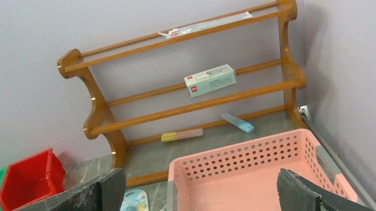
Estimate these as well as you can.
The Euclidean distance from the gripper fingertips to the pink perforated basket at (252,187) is 422 millimeters.
